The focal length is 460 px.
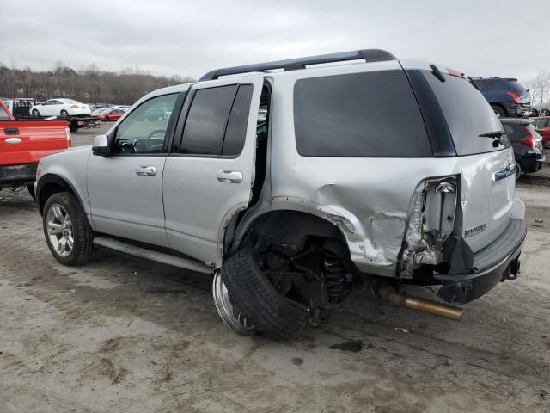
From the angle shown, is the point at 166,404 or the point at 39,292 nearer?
the point at 166,404

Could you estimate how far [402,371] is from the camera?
3.01 m

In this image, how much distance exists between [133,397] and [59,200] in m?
2.86

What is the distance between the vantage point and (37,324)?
3.69m

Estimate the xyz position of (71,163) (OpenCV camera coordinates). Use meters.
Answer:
(-2.11, -0.45, 4.76)

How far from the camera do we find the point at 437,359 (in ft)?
10.4

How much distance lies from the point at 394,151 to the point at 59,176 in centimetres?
372

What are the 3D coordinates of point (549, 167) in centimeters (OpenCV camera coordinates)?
(849, -121, 1416)

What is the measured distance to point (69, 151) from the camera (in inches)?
192

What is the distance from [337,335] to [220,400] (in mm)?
1149

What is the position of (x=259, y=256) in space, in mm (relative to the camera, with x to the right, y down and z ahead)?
(-114, 381, 3467)

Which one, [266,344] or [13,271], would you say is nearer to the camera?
[266,344]

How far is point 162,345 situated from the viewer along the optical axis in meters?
3.37

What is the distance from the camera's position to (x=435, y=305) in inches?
117

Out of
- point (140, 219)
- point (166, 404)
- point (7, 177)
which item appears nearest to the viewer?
point (166, 404)

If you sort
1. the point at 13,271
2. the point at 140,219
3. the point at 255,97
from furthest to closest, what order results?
the point at 13,271
the point at 140,219
the point at 255,97

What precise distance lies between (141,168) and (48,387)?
1.87 metres

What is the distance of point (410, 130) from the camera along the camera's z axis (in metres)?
2.71

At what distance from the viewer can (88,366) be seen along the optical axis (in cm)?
309

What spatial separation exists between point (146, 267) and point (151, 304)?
3.54ft

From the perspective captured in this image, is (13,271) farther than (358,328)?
Yes

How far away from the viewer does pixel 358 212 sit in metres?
2.81

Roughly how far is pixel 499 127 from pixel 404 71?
123 cm
